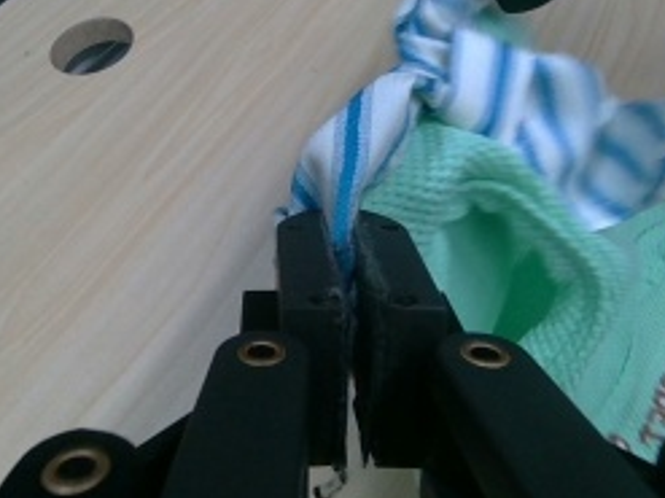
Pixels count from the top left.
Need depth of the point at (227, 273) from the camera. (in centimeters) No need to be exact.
25 cm.
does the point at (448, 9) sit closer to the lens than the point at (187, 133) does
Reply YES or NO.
YES
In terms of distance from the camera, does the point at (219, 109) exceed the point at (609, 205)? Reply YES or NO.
YES
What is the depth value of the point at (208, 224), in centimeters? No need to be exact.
26 cm.
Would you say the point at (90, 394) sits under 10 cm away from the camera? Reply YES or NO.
NO
